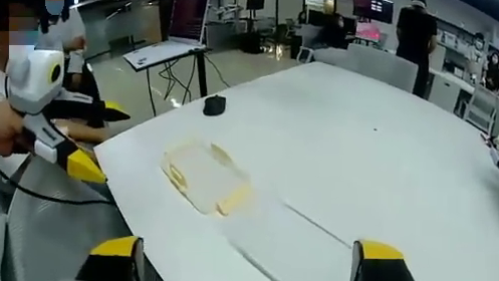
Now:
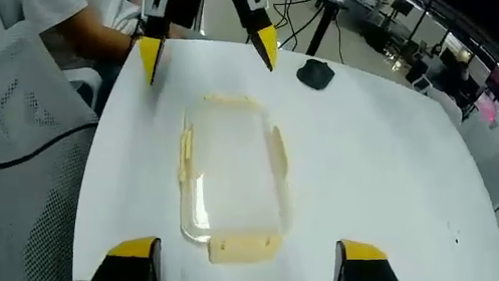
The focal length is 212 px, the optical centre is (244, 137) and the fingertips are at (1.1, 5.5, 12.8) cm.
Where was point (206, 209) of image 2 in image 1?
[204, 196]
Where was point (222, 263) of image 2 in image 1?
[229, 213]
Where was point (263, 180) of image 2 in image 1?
[222, 170]
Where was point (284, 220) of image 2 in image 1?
[245, 180]
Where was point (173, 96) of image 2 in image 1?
[142, 165]
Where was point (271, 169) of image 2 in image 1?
[222, 163]
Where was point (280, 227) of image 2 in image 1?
[245, 183]
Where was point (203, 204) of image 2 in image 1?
[200, 195]
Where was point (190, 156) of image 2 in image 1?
[181, 176]
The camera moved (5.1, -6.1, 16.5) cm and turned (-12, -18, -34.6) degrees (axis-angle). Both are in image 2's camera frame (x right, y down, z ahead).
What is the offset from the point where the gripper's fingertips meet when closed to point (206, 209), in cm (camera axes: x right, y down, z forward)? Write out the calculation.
Same point in image 1: (204, 196)
Lens distortion: small
With the camera's turn undone = (204, 196) rotated by (12, 18, 34.6) degrees = (255, 139)
Disparity in y = 139 - 209 = -70 px
Pixels from centre = 139 - 137 = 2 px
Depth = (focal length · move down - pixels from centre · move ahead) / disparity = (212 · (-6.1) - 2 · 16.5) / (-70) = (-1293.2 - 33) / (-70) = -1326.2 / (-70) = 18.9 cm
Right of the camera ≈ -3.6 cm
Down from the camera ≈ 6.7 cm
From the fingertips = (right, down, depth) - fingertips = (-3.6, 6.7, 18.9) - (1.1, 5.5, 12.8) = (-4.7, 1.2, 6.1) cm
Between the fingers? no
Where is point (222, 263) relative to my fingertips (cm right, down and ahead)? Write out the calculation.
Same point in image 1: (229, 213)
Lens distortion: too large to triangulate
Depth by eye ≈ 16.0 cm
Right of the camera ≈ -1.9 cm
Down from the camera ≈ 10.9 cm
From the fingertips = (right, down, depth) - fingertips = (-1.9, 10.9, 16.0) - (1.1, 5.5, 12.8) = (-3.0, 5.4, 3.2) cm
Between the fingers? no
